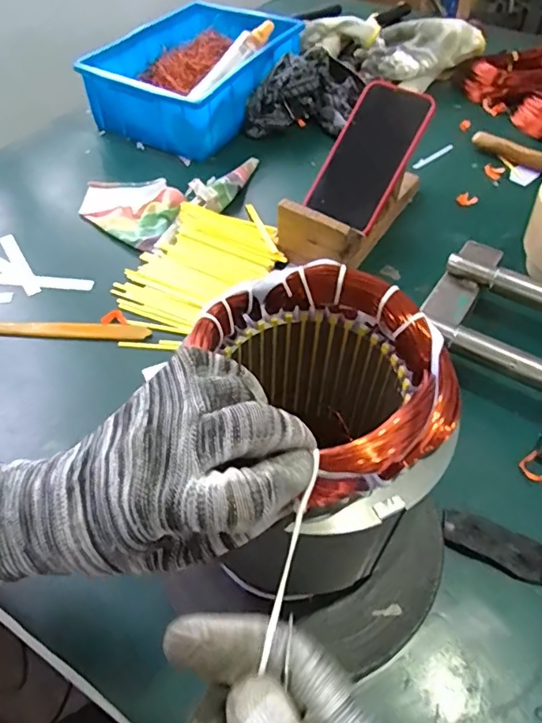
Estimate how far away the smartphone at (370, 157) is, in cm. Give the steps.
Opposite edges: (406, 90), (337, 222)
True span across the line of sight ~ 15.9 cm
Span in the image = sqrt((406 - 337)**2 + (222 - 90)**2) = 149 px
Focal length ~ 530 px
Distance = focal length * true span / span in the image = 530 * 15.9 / 149 = 56.6 cm
